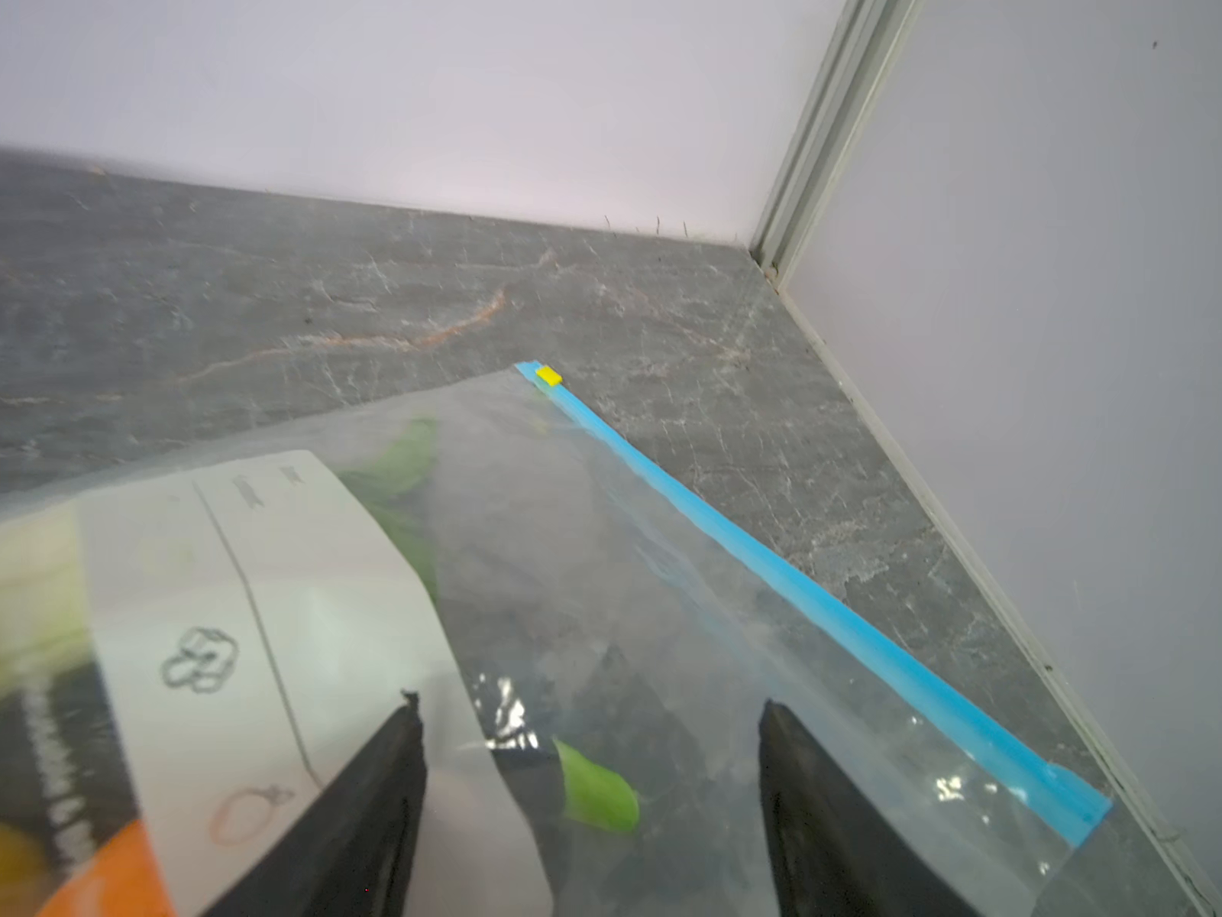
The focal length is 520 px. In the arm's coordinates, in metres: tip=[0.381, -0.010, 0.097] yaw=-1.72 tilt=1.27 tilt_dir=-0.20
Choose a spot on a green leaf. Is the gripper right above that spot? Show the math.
Green leaf: at (594, 794)
Going straight down, the gripper lands at: (541, 838)
Gap right in the picture ≈ 0.016 m
Gap up in the picture ≈ 0.010 m
Picture right, in the arm's axes = (cos(yaw), sin(yaw)) = (cos(-1.72), sin(-1.72)) = (-0.149, -0.989)
Picture up, in the arm's axes = (-sin(yaw), cos(yaw)) = (0.989, -0.149)
Move = gap right × picture right + gap up × picture up = 0.016 × (-0.149, -0.989) + 0.010 × (0.989, -0.149) = (0.008, -0.017) m
Goal = tip + move = (0.381, -0.010) + (0.008, -0.017) = (0.389, -0.027) m
Length of the move = √(0.008² + (-0.017)²) = 0.019 m
Lined up (within 0.02 m)? 0.019 < 0.02, so yes
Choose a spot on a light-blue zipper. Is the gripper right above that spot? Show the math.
Light-blue zipper: at (787, 587)
Going straight down, the gripper lands at: (541, 838)
Gap right in the picture ≈ 0.102 m
Gap up in the picture ≈ 0.086 m
Picture right, in the arm's axes = (cos(yaw), sin(yaw)) = (cos(-1.72), sin(-1.72)) = (-0.149, -0.989)
Picture up, in the arm's axes = (-sin(yaw), cos(yaw)) = (0.989, -0.149)
Move = gap right × picture right + gap up × picture up = 0.102 × (-0.149, -0.989) + 0.086 × (0.989, -0.149) = (0.070, -0.114) m
Goal = tip + move = (0.381, -0.010) + (0.070, -0.114) = (0.451, -0.124) m
Length of the move = √(0.070² + (-0.114)²) = 0.134 m
Lined up (within 0.02 m)? 0.134 ≥ 0.02, so no
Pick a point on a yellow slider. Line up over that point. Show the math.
Yellow slider: at (548, 375)
Going straight down, the gripper lands at: (541, 838)
Gap right in the picture ≈ -0.008 m
Gap up in the picture ≈ 0.196 m
Picture right, in the arm's axes = (cos(yaw), sin(yaw)) = (cos(-1.72), sin(-1.72)) = (-0.149, -0.989)
Picture up, in the arm's axes = (-sin(yaw), cos(yaw)) = (0.989, -0.149)
Move = gap right × picture right + gap up × picture up = -0.008 × (-0.149, -0.989) + 0.196 × (0.989, -0.149) = (0.195, -0.021) m
Goal = tip + move = (0.381, -0.010) + (0.195, -0.021) = (0.576, -0.031) m
Length of the move = √(0.195² + (-0.021)²) = 0.196 m
Lined up before moving (within 0.02 m)? 0.196 ≥ 0.02, so no
